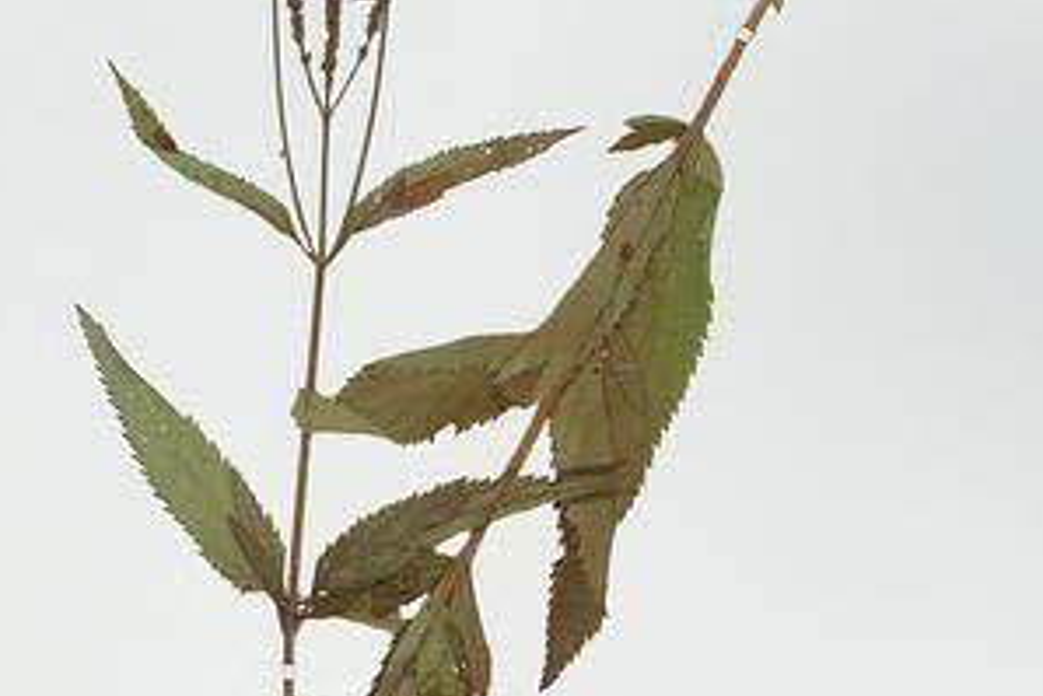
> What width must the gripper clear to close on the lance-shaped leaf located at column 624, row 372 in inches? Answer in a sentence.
My estimate is 1.5 inches.
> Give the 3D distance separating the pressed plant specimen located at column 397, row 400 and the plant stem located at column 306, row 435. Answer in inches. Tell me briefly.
1.0 inches
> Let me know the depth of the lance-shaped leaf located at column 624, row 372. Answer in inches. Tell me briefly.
Around 28.8 inches.
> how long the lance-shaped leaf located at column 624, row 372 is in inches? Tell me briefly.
Roughly 5.4 inches.
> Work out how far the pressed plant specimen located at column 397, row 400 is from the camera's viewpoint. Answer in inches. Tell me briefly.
Close to 29.0 inches.
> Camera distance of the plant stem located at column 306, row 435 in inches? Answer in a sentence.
The depth is 29.0 inches.
